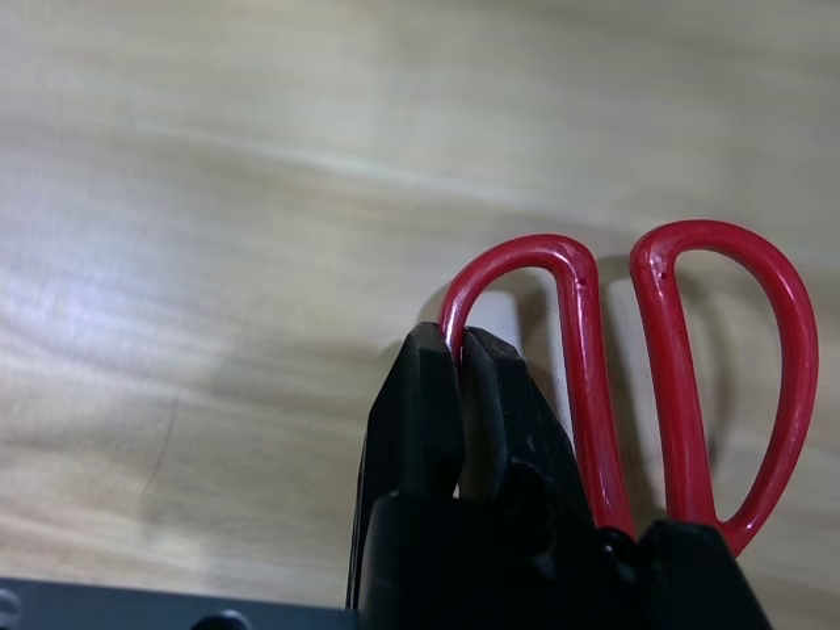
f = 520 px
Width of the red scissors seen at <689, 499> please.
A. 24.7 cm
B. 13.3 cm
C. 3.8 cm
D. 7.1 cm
C. 3.8 cm
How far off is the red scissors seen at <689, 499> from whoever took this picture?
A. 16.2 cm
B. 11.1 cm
B. 11.1 cm
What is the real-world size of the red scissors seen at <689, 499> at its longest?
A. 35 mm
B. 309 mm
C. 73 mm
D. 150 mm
C. 73 mm
